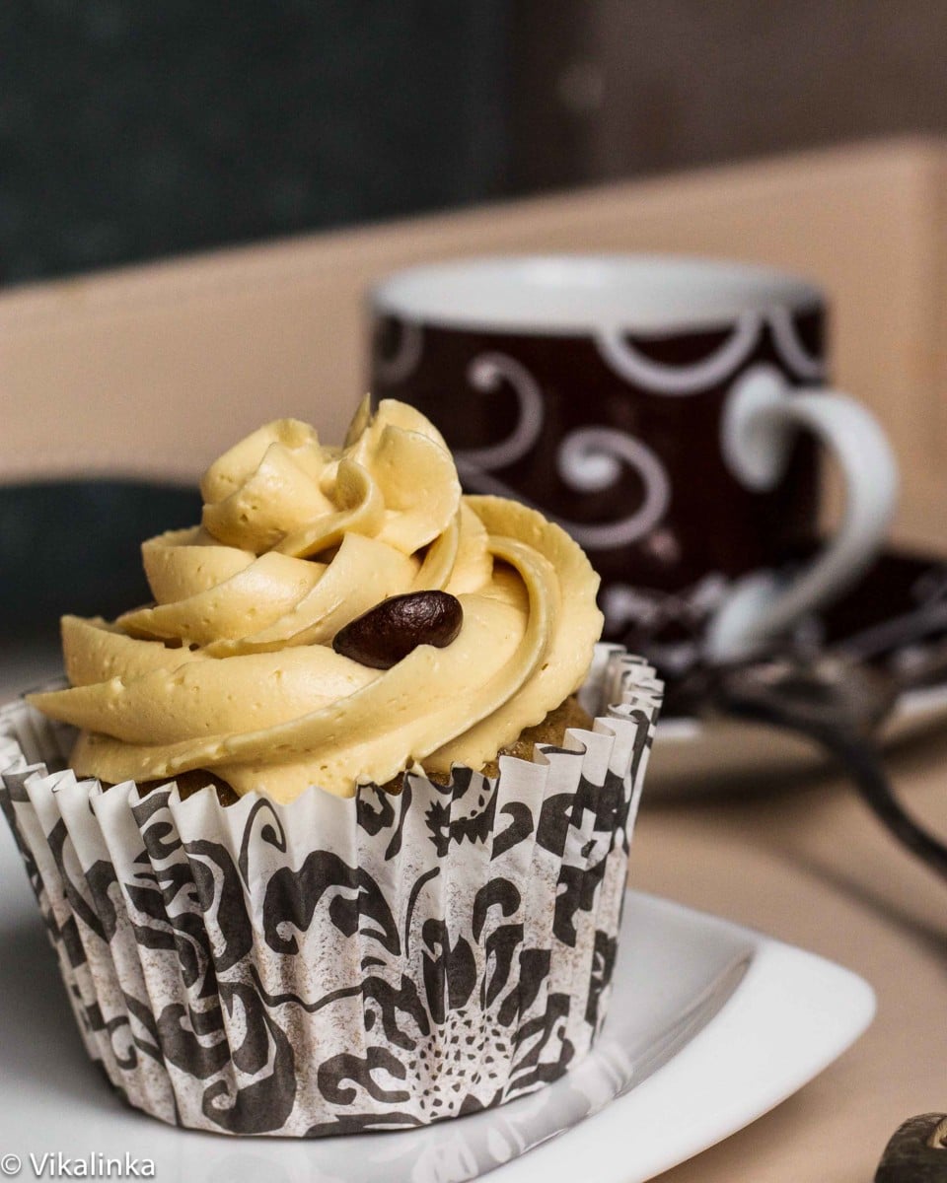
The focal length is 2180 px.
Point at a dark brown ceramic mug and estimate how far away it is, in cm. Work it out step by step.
Location: (647, 426)
Endpoints: (389, 280), (875, 550)
Span in pixels = √((875 - 389)² + (550 - 280)²) = 556 px
Actual span ≈ 8.0 cm
Distance from the camera = focal length · actual span / span in pixels = 2180 · 8.0 / 556 = 31.4 cm
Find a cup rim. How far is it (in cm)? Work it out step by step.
Location: (600, 285)
Endpoints: (369, 296), (821, 292)
Span in pixels = √((821 - 369)² + (296 - 292)²) = 452 px
Actual span ≈ 7.0 cm
Distance from the camera = focal length · actual span / span in pixels = 2180 · 7.0 / 452 = 33.8 cm
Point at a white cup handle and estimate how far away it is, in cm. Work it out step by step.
Location: (764, 467)
Endpoints: (750, 655), (821, 391)
Span in pixels = √((821 - 750)² + (655 - 391)²) = 273 px
Actual span ≈ 3.9 cm
Distance from the camera = focal length · actual span / span in pixels = 2180 · 3.9 / 273 = 31.1 cm
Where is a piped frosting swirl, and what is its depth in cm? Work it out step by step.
Location: (301, 593)
Endpoints: (31, 698), (580, 556)
Span in pixels = √((580 - 31)² + (698 - 556)²) = 567 px
Actual span ≈ 6.1 cm
Distance from the camera = focal length · actual span / span in pixels = 2180 · 6.1 / 567 = 23.5 cm
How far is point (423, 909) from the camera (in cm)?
22.9
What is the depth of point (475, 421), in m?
0.31
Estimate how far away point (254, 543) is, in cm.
24.2
